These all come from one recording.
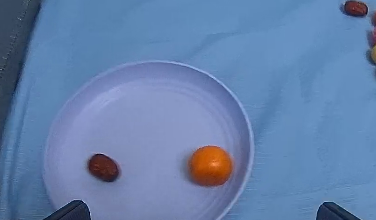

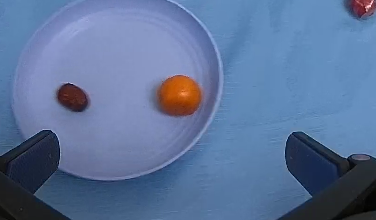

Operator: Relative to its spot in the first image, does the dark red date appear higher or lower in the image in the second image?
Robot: Higher
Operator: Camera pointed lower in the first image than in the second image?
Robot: No
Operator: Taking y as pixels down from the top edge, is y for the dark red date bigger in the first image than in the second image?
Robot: Yes
